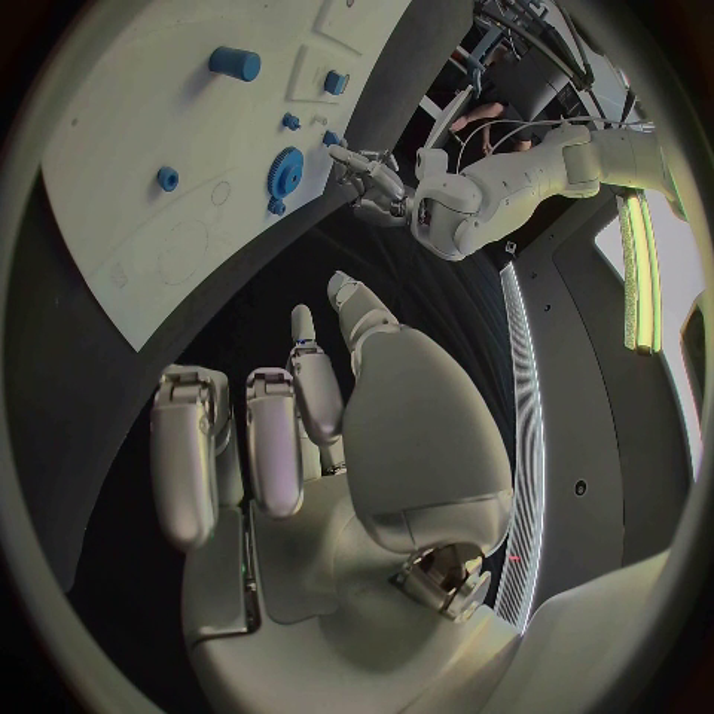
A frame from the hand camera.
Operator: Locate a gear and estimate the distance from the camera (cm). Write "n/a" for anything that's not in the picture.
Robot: column 284, row 170, 20.6 centimetres
